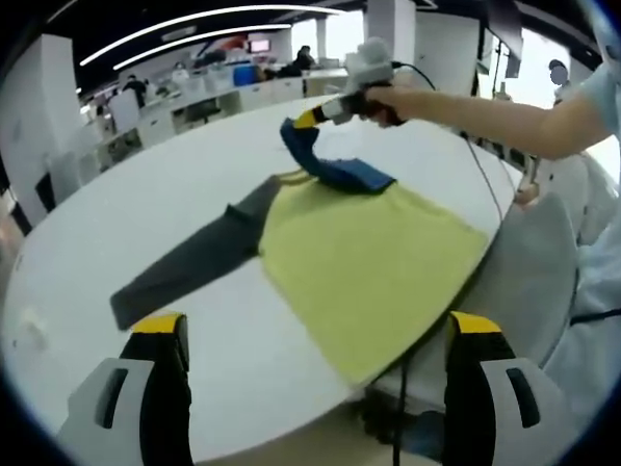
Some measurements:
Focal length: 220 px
Distance of the point at (x=252, y=105) from the lens? Report lengths in m.
Somewhere near 2.1 m.
Distance of the point at (x=443, y=60) from the lens? Report lengths in m.
Somewhere near 2.9 m.
Distance of the point at (x=240, y=94) from the lens? Report lengths in m.
Somewhere near 2.0 m.
Distance of the point at (x=438, y=68) from the lens? Report lengths in m.
Somewhere near 3.1 m.
Distance of the point at (x=307, y=145) from the lens? Report lengths in m.
Somewhere near 0.4 m.
Distance of the point at (x=301, y=62) from the lens? Report lengths in m.
Somewhere near 3.0 m.
